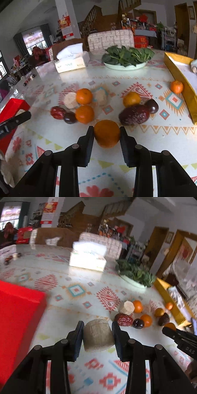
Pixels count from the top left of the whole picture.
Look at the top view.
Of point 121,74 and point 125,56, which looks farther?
point 121,74

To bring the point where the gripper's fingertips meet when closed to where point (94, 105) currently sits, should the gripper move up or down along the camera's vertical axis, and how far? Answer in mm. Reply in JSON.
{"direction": "up", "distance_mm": 30}

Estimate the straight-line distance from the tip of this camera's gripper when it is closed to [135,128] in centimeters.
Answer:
5.2

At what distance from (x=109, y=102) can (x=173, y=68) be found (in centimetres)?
22.4

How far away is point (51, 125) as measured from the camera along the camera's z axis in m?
0.183

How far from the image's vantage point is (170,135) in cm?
11.0

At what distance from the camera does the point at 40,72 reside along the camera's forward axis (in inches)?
21.90

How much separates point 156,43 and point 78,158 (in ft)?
12.796

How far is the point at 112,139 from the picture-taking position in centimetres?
9.7

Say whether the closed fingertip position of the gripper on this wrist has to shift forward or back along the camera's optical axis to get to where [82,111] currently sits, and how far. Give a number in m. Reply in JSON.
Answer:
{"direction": "forward", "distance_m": 0.031}

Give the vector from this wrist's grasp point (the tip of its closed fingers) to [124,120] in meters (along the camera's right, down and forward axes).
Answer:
(0.028, -0.011, 0.009)

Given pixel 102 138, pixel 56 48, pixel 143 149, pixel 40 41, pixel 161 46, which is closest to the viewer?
pixel 143 149

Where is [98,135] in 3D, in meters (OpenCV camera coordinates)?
(0.000, 0.042, 0.100)

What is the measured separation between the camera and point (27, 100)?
0.309m

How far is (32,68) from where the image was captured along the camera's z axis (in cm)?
274.7

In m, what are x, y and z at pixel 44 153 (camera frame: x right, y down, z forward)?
(-0.050, 0.048, 0.063)

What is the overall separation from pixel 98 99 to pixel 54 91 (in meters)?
0.186

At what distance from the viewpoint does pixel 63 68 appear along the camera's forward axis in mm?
378

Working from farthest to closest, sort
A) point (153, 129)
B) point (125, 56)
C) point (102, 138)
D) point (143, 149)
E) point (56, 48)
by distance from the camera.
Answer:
point (56, 48) → point (125, 56) → point (153, 129) → point (102, 138) → point (143, 149)

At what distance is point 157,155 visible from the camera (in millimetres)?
59

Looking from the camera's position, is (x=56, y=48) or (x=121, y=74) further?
(x=56, y=48)

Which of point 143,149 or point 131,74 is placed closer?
point 143,149

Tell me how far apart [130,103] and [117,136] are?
0.071 metres

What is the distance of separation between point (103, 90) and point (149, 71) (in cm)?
18.9

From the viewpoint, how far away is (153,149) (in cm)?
10.4

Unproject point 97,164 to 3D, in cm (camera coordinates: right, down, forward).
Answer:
(-0.3, 9.5, 11.0)

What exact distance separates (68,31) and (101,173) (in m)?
2.864
